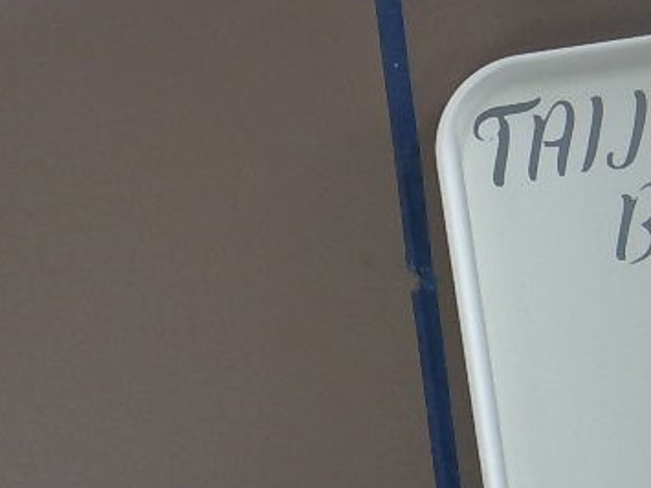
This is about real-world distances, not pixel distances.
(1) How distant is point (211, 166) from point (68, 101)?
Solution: Roughly 6.2 cm
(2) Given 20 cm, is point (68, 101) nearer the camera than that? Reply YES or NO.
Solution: NO
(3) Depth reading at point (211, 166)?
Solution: Roughly 33.3 cm
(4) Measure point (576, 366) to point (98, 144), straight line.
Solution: Roughly 20.7 cm
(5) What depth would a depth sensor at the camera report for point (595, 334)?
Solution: Roughly 34.2 cm
